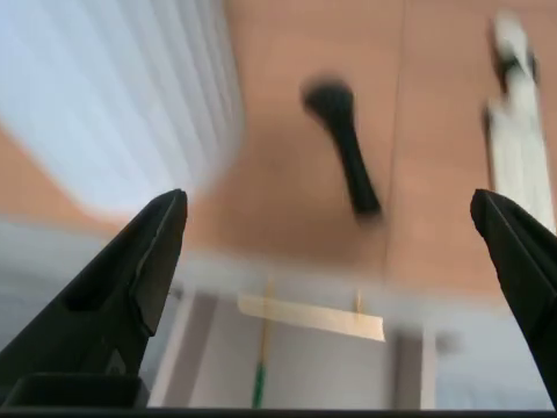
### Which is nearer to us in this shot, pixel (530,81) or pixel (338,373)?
pixel (530,81)

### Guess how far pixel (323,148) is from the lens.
31.7 cm

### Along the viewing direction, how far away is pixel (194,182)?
28.1 cm

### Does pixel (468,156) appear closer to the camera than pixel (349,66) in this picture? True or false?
true

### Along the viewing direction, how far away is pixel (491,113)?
33.6 cm

